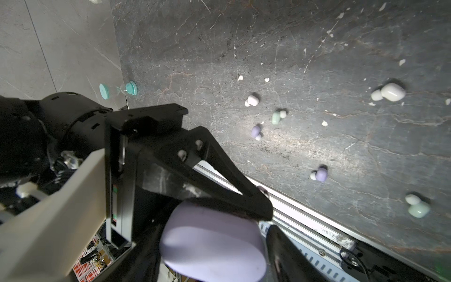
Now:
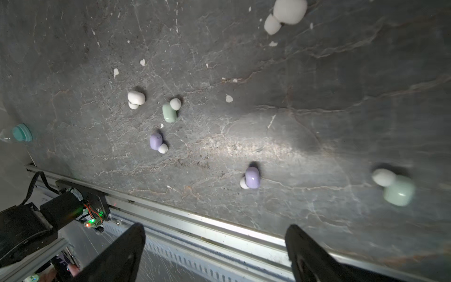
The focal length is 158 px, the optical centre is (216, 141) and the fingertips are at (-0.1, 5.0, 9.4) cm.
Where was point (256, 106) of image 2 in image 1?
[342, 134]
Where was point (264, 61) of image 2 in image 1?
[361, 111]
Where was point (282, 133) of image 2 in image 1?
[354, 155]
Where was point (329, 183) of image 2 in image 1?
[374, 193]
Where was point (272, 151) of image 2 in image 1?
[342, 163]
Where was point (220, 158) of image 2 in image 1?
[300, 156]
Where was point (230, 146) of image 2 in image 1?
[311, 151]
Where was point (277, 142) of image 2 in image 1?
[348, 159]
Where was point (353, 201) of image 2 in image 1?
[386, 208]
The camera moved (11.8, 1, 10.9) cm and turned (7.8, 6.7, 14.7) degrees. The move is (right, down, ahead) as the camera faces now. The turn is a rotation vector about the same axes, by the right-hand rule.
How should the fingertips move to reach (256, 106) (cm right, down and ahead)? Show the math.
Match in image 1: (342, 134)
Lens distortion: small
Without the rotation = (342, 134) rotated by (-7.8, -6.7, -14.7) degrees = (311, 128)
Parallax in x = 311 - 256 = 55 px
Pixels from centre = 311 - 216 = 95 px
Depth = (focal length × move right - pixels from centre × move ahead) / parallax = (158 × 11.8 - 95 × 10.9) / 55 = (1864.4 - 1035.5) / 55 = 828.9 / 55 = 15.1 cm
Right of the camera ≈ 3.9 cm
Down from the camera ≈ -3.1 cm
From the fingertips = (right, down, depth) - fingertips = (3.9, -3.1, 15.1) - (-0.1, 5.0, 9.4) = (4.0, -8.1, 5.7) cm
Would closing now pinch that exact spot? no
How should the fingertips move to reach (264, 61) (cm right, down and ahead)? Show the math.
Match in image 1: (361, 111)
Lens distortion: small
Without the rotation = (361, 111) rotated by (-7.8, -6.7, -14.7) degrees = (319, 105)
Parallax in x = 319 - 264 = 55 px
Pixels from centre = 319 - 216 = 103 px
Depth = (focal length × move right - pixels from centre × move ahead) / parallax = (158 × 11.8 - 103 × 10.9) / 55 = (1864.4 - 1122.7) / 55 = 741.7 / 55 = 13.5 cm
Right of the camera ≈ 4.1 cm
Down from the camera ≈ -6.5 cm
From the fingertips = (right, down, depth) - fingertips = (4.1, -6.5, 13.5) - (-0.1, 5.0, 9.4) = (4.2, -11.5, 4.1) cm
Would closing now pinch that exact spot? no
